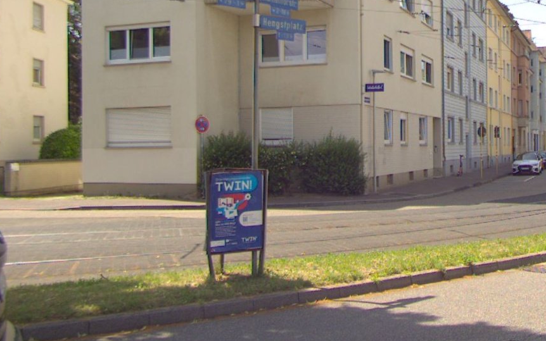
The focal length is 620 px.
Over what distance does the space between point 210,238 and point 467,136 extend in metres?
37.2

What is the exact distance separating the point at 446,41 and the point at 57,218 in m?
26.2

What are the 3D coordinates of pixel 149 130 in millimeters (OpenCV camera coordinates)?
(-4427, -1455, 24279)

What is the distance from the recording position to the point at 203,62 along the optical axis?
2370 centimetres

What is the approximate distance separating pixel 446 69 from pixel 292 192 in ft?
60.2

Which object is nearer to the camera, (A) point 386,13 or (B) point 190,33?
(B) point 190,33

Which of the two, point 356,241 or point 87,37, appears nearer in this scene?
point 356,241

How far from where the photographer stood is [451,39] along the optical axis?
36.8 metres

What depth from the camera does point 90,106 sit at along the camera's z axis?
83.5 feet

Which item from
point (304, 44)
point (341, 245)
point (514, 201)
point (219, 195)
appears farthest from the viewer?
point (304, 44)

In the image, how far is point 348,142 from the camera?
75.4ft

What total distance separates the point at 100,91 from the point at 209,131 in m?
4.53

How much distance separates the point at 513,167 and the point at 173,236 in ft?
106

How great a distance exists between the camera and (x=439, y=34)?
34.0 metres

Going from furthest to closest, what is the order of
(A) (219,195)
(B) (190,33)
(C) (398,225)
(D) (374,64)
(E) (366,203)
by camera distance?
(D) (374,64) → (B) (190,33) → (E) (366,203) → (C) (398,225) → (A) (219,195)

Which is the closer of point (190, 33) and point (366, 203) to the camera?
point (366, 203)

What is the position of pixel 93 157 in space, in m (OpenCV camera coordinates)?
(-6.66, -0.51, 25.42)

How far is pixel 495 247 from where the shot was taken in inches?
335

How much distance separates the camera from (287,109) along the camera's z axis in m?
24.6

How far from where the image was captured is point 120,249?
11.6 meters

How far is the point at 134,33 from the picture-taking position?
24.5 metres

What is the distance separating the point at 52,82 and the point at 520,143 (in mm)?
51249

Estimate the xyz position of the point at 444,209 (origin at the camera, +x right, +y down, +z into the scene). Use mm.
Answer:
(4594, 1023, 16306)
